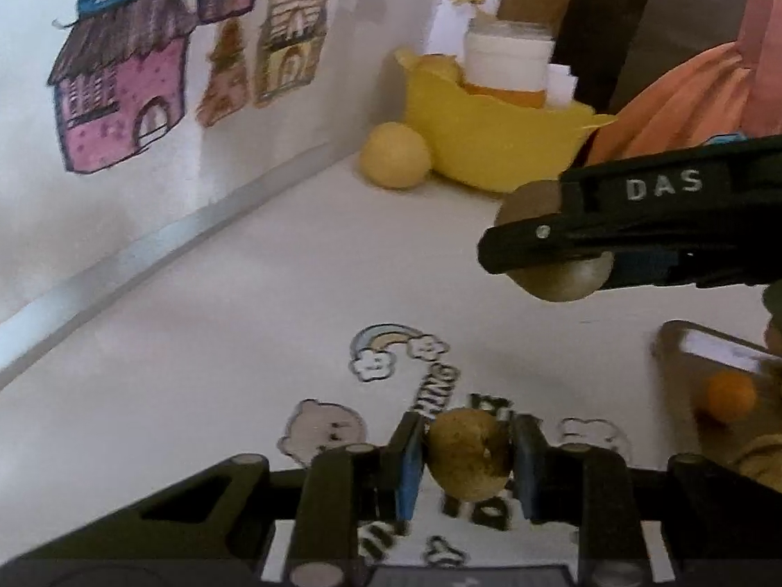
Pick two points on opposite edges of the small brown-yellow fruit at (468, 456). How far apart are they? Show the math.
True size ~ 2.5 cm
Edge pixels: (465, 408), (472, 501)
Size in the image = sqrt((472 - 465)**2 + (501 - 408)**2) = 93 px
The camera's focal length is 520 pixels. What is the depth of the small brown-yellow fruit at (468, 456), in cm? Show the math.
Depth = focal length * true size / size in the image = 520 * 2.5 / 93 = 14.0 cm
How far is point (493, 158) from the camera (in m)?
0.436
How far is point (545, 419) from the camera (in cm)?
25.4
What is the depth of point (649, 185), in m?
0.132
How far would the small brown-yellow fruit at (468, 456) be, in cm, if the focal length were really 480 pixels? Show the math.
Depth = focal length * true size / size in the image = 480 * 2.5 / 93 = 12.9 cm
